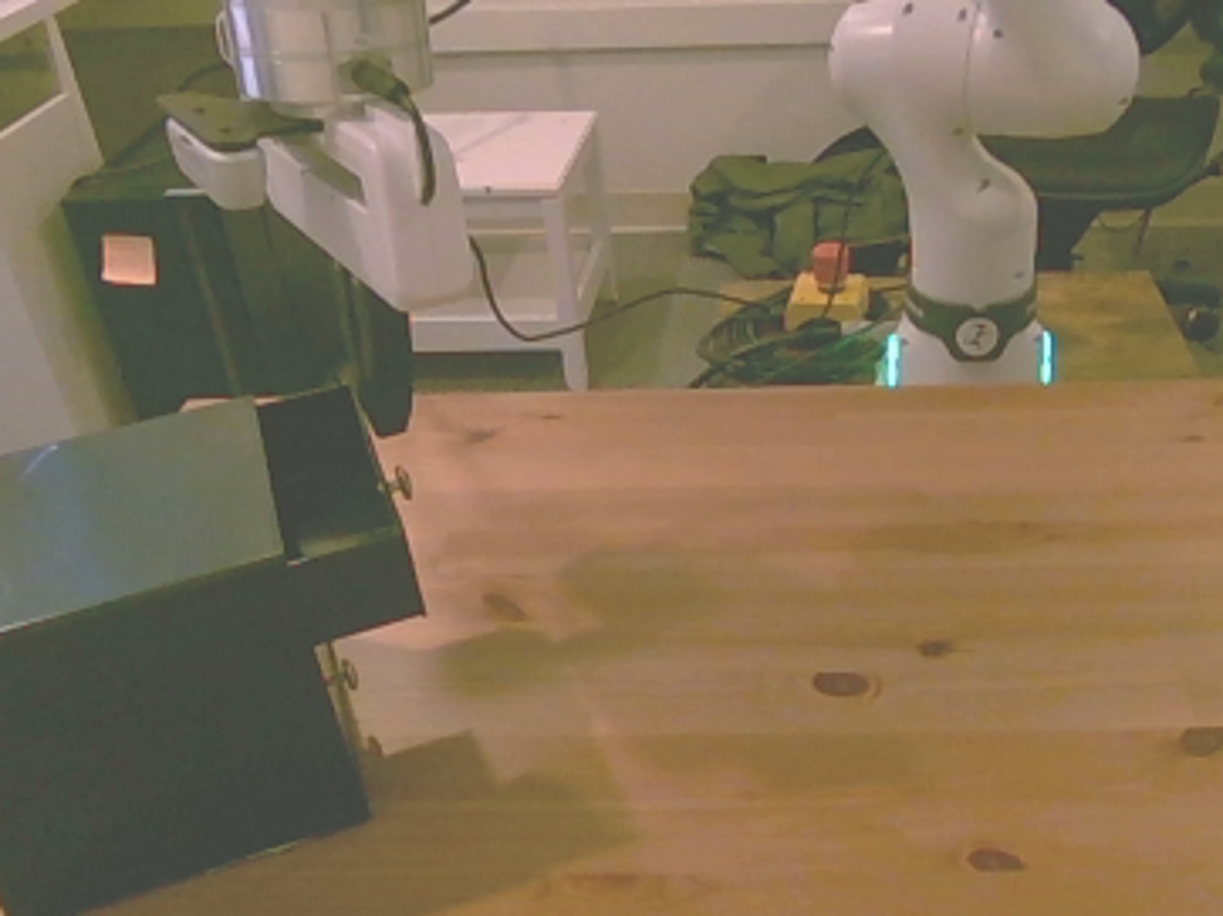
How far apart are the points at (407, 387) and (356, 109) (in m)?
0.153
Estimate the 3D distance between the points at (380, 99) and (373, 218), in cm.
5.0
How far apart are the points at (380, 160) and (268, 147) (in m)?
0.168
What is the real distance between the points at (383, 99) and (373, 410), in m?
0.181
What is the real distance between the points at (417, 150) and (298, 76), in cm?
7.5
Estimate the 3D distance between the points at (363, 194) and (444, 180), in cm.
3.7
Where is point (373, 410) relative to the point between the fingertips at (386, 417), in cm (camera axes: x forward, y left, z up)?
-1.7, 0.2, 0.3
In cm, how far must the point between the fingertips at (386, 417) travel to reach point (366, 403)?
1.7
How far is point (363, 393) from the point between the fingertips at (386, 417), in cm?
2.0
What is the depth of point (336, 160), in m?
0.587
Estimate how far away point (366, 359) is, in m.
0.651
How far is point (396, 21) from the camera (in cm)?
57.0
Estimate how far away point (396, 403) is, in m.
0.676
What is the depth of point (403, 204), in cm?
54.5
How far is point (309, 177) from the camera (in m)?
0.622
